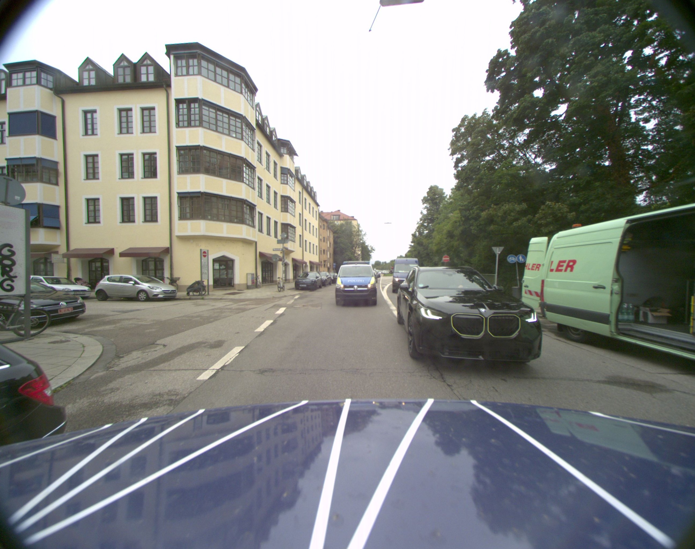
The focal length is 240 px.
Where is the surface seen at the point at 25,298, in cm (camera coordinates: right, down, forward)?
(-722, 47, 544)

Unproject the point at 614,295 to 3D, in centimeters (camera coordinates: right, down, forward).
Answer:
(488, 32, 448)

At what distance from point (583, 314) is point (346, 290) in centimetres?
734

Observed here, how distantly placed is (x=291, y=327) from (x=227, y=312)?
4281 mm

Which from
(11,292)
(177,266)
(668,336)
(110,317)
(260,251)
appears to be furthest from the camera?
(260,251)

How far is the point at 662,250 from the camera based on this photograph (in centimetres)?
465

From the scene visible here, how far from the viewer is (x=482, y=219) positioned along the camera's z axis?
57.3ft

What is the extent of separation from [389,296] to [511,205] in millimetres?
10195

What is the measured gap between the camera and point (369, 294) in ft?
35.0

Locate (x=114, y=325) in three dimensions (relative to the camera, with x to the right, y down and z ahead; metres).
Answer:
(-7.62, 1.57, 7.93)

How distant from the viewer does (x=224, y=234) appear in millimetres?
17752

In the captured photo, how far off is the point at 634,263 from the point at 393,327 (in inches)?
204

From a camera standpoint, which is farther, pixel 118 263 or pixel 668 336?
pixel 118 263

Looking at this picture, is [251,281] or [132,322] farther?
[251,281]

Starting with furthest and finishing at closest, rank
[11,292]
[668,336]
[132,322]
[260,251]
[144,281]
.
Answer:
[260,251], [144,281], [132,322], [11,292], [668,336]

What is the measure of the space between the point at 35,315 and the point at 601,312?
12129mm

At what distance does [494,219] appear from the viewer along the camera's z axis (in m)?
17.5

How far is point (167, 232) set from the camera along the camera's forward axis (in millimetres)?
17473

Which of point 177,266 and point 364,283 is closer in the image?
point 364,283

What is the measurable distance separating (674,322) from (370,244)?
75976mm

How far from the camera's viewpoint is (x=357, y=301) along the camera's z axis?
1036cm

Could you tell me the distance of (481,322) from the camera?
358 cm

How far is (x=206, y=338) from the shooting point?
6.38 m
